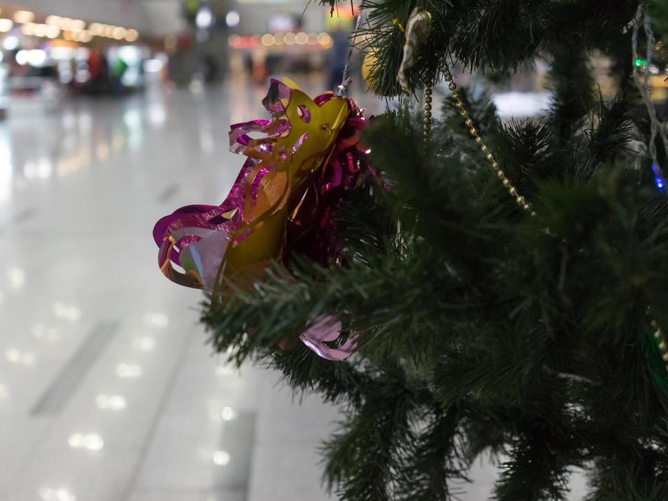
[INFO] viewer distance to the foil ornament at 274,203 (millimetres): 730
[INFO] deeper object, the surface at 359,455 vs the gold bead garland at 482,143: surface at 359,455
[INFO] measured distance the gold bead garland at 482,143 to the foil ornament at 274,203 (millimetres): 143
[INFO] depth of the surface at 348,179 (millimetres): 765
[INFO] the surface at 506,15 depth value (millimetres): 786
